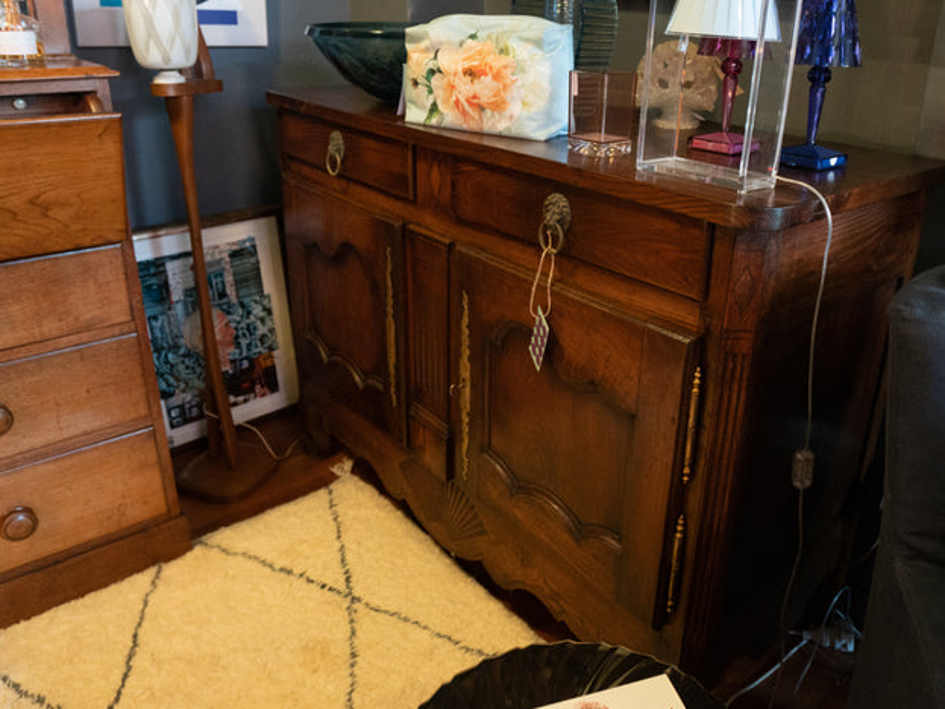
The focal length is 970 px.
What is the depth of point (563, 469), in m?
1.463
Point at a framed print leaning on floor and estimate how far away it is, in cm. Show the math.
Pixel: (234, 322)
Endpoints: (207, 228), (234, 419)
Span in pixels = sqrt((234 - 207)^2 + (419 - 228)^2) = 193 px
Physical span ≈ 43.7 cm
Depth = focal length * physical span / span in pixels = 970 * 43.7 / 193 = 219.6 cm
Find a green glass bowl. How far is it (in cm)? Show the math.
Pixel: (364, 53)
Endpoints: (310, 25), (401, 78)
Span in pixels = sqrt((401 - 310)^2 + (78 - 25)^2) = 105 px
Physical span ≈ 18.5 cm
Depth = focal length * physical span / span in pixels = 970 * 18.5 / 105 = 170.9 cm
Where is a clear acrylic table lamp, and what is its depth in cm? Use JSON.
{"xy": [721, 44], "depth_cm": 134.0}
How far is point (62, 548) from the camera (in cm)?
171.2
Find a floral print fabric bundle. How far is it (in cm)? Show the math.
Pixel: (489, 75)
Endpoints: (404, 70), (568, 79)
Span in pixels = sqrt((568 - 404)^2 + (79 - 70)^2) = 164 px
Physical span ≈ 25.0 cm
Depth = focal length * physical span / span in pixels = 970 * 25.0 / 164 = 147.9 cm
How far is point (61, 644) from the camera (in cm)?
164.9
